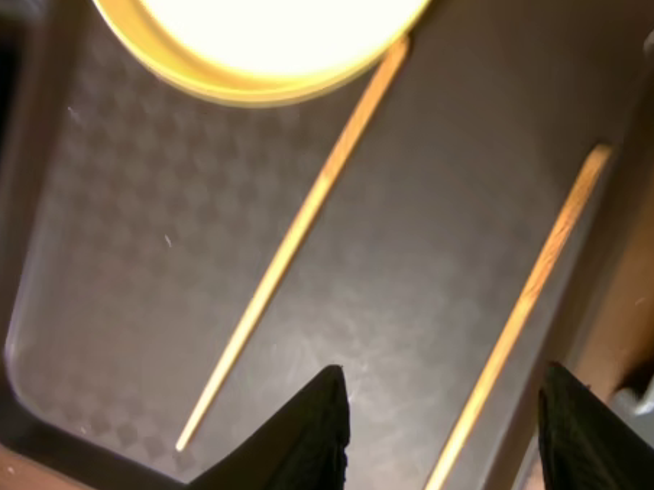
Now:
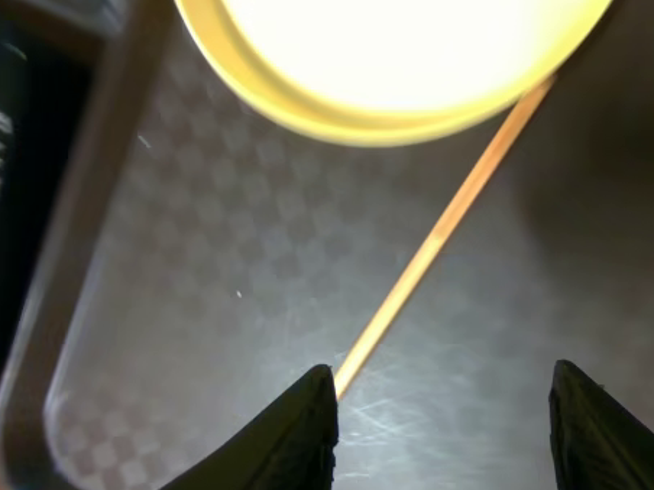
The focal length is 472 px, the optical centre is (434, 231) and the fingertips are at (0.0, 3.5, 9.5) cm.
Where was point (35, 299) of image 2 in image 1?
out of view
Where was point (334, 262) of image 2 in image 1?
[246, 206]
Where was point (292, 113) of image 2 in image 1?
[200, 82]
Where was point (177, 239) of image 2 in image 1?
[111, 198]
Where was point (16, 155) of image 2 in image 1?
out of view
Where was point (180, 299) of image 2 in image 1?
[118, 253]
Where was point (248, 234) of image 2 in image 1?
[172, 190]
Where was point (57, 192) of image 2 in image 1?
out of view
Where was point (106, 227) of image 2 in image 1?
[46, 192]
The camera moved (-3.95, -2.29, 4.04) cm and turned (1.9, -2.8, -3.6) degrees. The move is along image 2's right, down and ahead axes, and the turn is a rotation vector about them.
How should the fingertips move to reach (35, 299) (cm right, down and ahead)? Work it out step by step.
Match in image 1: out of view, so can't triangulate
Depth by eye: about 21.3 cm
Right of the camera: about -18.3 cm
Down from the camera: about 3.1 cm
From the fingertips = (right, down, depth) - fingertips = (-18.3, 3.1, 21.3) - (0.0, 3.5, 9.5) = (-18.3, -0.4, 11.8) cm
Between the fingers? no
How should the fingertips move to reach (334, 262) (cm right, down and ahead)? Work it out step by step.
Match in image 1: (246, 206)
Lens distortion: small
Corrected for the turn = (246, 206) rotated by (-1.9, 2.8, 3.6) degrees = (274, 211)
Parallax in x = 274 - 334 = -60 px
Pixels from centre = 274 - 434 = -160 px
Depth = (focal length * move right - pixels from centre * move ahead) / parallax = (472 * (-3.95) - (-160) * 4.04) / (-60) = (-1864.4 - (-646.4)) / (-60) = -1218 / (-60) = 20.3 cm
Right of the camera = (x - centre x) * depth / focal length = (334 - 434) * 20.3 / 472 = -4.3 cm
Down from the camera = (y - centre y) * depth / focal length = (262 - 231) * 20.3 / 472 = 1.3 cm
From the fingertips = (right, down, depth) - fingertips = (-4.3, 1.3, 20.3) - (0.0, 3.5, 9.5) = (-4.3, -2.2, 10.8) cm
Between the fingers? no
